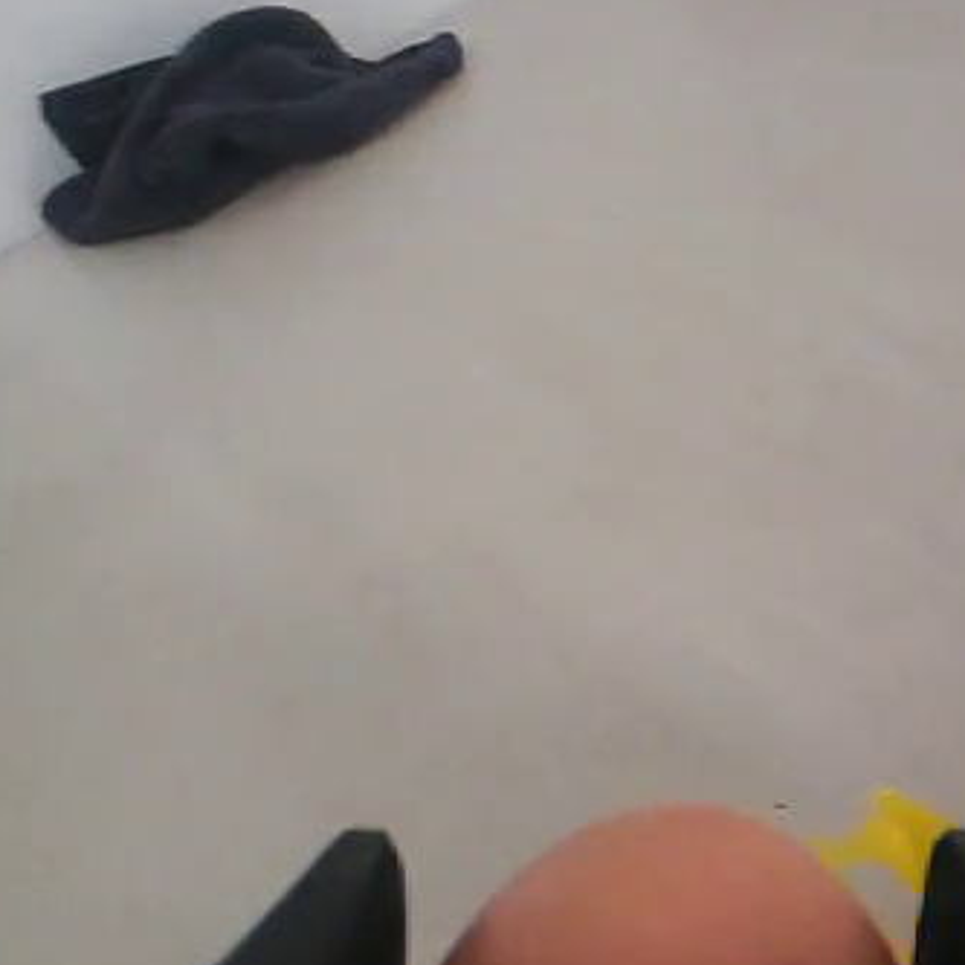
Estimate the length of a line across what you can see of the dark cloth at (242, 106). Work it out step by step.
True size: about 8.0 cm
Opposite edges: (209, 27), (271, 174)
Size in the image = sqrt((271 - 209)^2 + (174 - 27)^2) = 160 px
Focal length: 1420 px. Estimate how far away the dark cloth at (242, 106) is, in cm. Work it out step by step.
Depth = focal length * true size / size in the image = 1420 * 8.0 / 160 = 71.0 cm
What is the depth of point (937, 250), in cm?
43.9
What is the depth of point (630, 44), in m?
0.680
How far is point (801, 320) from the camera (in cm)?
43.3
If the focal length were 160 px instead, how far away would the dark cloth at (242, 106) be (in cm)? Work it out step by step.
Depth = focal length * true size / size in the image = 160 * 8.0 / 160 = 8.0 cm
